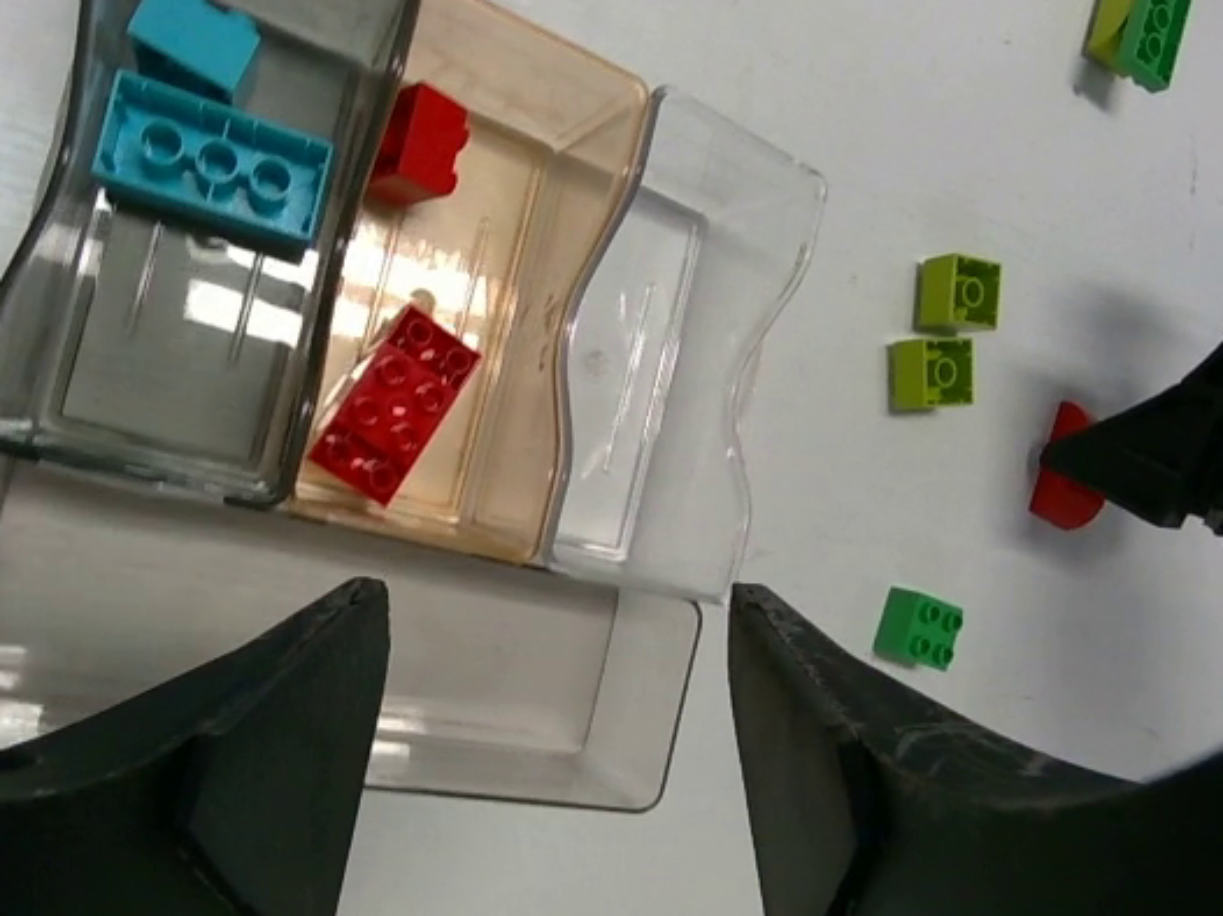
### Nudge the cyan lego at 182,154 a little rightward in the picture: are the binned red lego at 405,391 and the cyan lego at 182,154 then further apart or closer together?
Closer together.

### If you scanned the image starting at its right edge, which would you reach last, the cyan lego at 182,154 or the binned red lego at 405,391?
The cyan lego.

